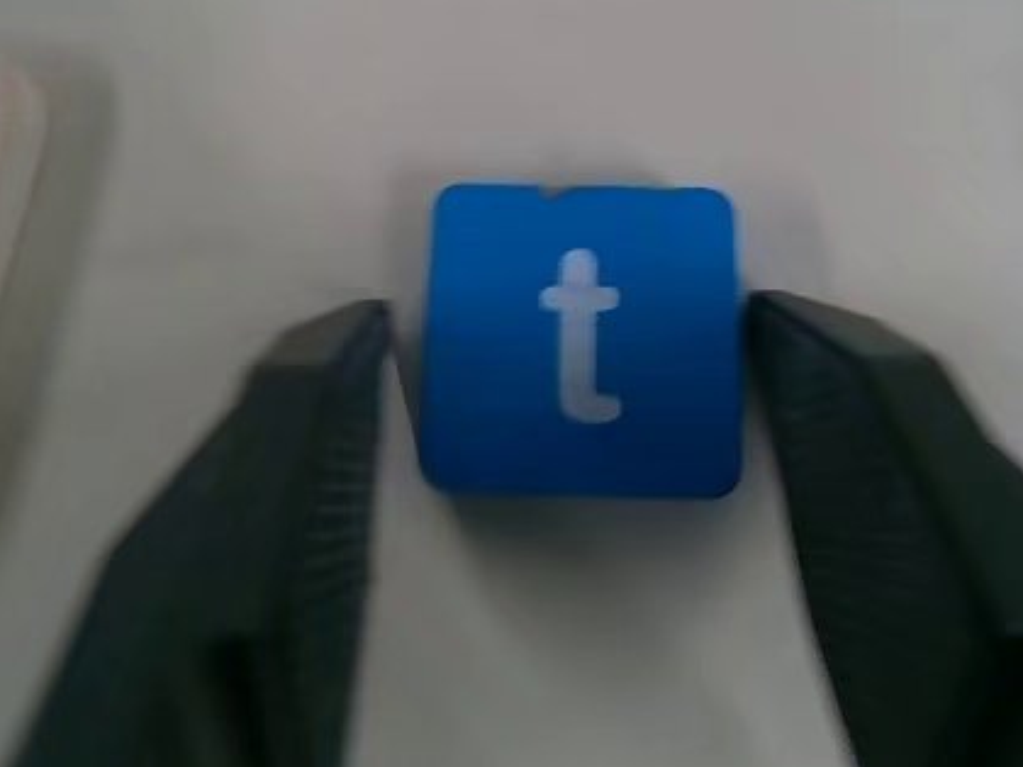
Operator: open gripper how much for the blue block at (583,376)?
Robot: 1.3 inches.
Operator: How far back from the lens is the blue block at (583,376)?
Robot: 3.9 inches.
